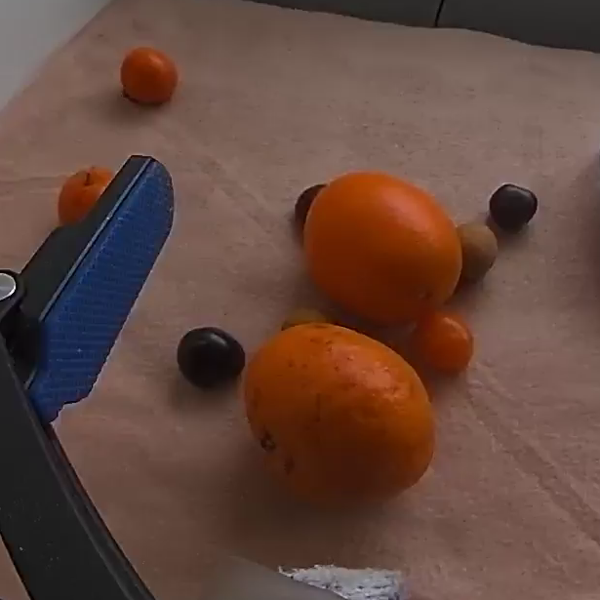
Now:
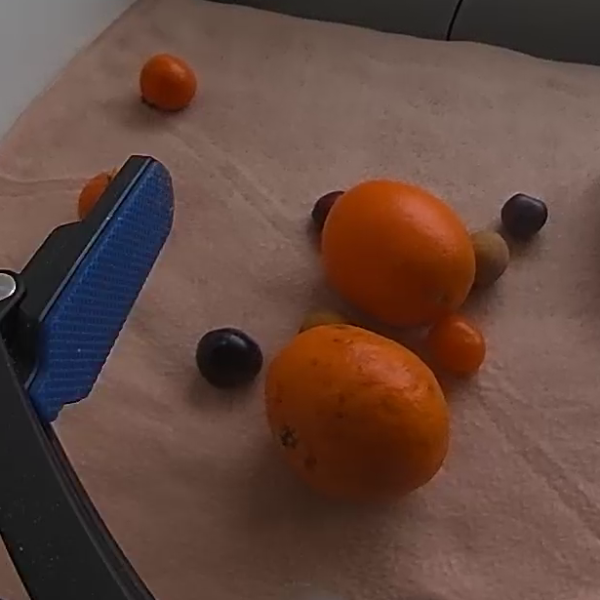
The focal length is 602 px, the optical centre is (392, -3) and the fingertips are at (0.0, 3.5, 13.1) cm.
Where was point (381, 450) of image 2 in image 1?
[361, 453]
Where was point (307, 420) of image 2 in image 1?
[285, 424]
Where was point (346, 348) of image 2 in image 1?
[324, 349]
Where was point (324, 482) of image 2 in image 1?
[303, 487]
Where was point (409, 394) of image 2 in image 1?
[389, 396]
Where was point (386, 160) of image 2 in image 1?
[368, 152]
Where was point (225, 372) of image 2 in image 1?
[207, 372]
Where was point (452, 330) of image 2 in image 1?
[438, 326]
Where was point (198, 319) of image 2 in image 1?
[178, 318]
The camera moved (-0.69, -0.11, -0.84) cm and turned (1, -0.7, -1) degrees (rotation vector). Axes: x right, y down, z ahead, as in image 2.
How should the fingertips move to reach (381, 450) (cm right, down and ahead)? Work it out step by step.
Match in image 1: (361, 453)
Lens distortion: too large to triangulate
Depth by eye ≈ 14.9 cm
Right of the camera ≈ -0.3 cm
Down from the camera ≈ 14.2 cm
Offset = (right, down, depth) − fingertips = (-0.3, 14.2, 14.9) − (0.0, 3.5, 13.1) = (-0.3, 10.7, 1.8) cm
Between the fingers? no
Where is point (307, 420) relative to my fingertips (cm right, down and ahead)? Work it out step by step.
Match in image 1: (285, 424)
Lens distortion: too large to triangulate
Depth by eye ≈ 15.7 cm
Right of the camera ≈ -2.7 cm
Down from the camera ≈ 13.6 cm
Offset = (right, down, depth) − fingertips = (-2.7, 13.6, 15.7) − (0.0, 3.5, 13.1) = (-2.7, 10.1, 2.6) cm
Between the fingers? no
